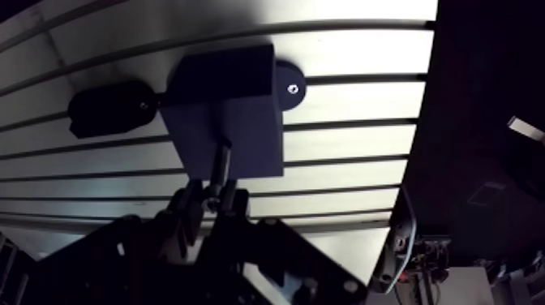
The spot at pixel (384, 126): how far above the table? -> It's 0.000 m up.
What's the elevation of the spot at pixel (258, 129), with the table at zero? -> It's 0.070 m up.
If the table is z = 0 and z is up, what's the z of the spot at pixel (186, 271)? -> It's 0.186 m up.
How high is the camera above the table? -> The camera is at 0.223 m.
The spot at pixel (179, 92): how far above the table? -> It's 0.056 m up.
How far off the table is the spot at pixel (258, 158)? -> Its height is 0.070 m.
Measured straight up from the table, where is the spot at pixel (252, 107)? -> It's 0.070 m up.
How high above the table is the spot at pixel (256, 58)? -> It's 0.022 m up.
